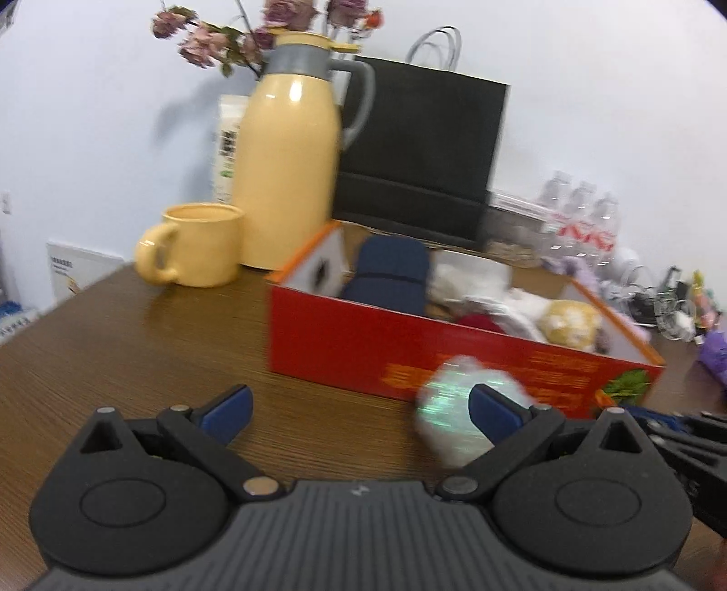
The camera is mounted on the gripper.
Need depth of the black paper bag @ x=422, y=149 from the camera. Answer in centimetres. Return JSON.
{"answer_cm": 47.9}
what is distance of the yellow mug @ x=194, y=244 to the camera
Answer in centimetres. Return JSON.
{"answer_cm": 32.3}
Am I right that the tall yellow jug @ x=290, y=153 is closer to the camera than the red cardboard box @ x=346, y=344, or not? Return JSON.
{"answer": false}
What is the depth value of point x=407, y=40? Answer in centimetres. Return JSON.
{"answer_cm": 48.8}
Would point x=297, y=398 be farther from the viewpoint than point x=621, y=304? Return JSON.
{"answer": false}
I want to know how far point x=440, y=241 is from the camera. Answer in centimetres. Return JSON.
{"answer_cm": 52.0}
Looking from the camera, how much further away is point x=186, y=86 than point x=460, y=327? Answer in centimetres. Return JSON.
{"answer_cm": 35.6}
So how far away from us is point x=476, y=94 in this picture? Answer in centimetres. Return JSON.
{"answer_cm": 42.5}
